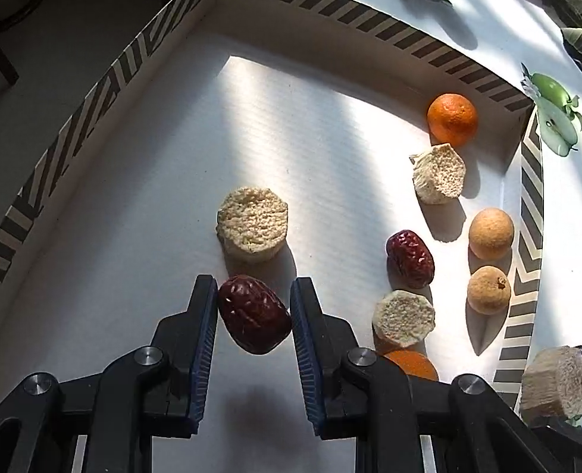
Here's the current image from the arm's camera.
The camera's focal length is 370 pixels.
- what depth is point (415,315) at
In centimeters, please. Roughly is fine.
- 15 centimeters.
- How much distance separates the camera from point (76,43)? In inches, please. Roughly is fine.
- 44 inches.
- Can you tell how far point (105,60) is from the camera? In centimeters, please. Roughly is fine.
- 109 centimeters.
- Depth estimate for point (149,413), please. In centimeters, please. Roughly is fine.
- 7 centimeters.
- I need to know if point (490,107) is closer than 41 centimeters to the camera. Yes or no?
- Yes.
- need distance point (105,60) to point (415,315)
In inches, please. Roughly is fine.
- 54 inches.
